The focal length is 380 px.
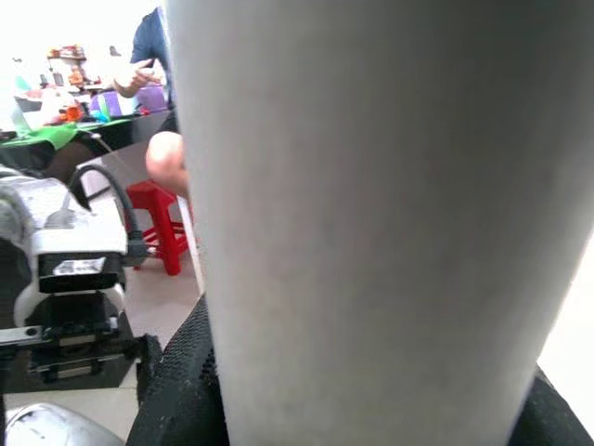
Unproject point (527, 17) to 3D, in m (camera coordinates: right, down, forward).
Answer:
(0.022, -0.019, 0.035)

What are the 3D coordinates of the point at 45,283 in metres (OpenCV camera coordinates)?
(-0.153, 0.039, 0.227)

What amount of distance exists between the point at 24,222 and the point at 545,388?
0.314 m

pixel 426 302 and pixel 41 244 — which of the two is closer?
pixel 426 302

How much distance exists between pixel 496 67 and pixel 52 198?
32.4 cm

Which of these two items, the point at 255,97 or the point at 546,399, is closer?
the point at 255,97

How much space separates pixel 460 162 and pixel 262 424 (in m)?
0.050

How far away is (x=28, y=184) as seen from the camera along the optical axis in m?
0.299

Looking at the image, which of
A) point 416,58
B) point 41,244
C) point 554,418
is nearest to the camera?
point 416,58

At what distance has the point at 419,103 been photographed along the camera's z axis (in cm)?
3.8

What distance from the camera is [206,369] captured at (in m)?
0.065

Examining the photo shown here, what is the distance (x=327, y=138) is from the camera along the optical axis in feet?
0.133

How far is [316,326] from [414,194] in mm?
22

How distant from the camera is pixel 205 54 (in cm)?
4.4

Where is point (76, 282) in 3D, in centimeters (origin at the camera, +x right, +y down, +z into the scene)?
(-13.7, 3.9, 23.2)

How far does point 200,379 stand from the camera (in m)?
0.063

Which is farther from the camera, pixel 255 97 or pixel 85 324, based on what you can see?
pixel 85 324

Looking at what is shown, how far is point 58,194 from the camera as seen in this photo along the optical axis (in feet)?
0.957

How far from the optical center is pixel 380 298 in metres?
0.048

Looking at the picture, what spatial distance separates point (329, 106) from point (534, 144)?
22 mm

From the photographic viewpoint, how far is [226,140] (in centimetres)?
4.6

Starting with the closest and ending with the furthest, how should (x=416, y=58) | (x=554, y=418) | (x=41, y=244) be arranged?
1. (x=416, y=58)
2. (x=554, y=418)
3. (x=41, y=244)
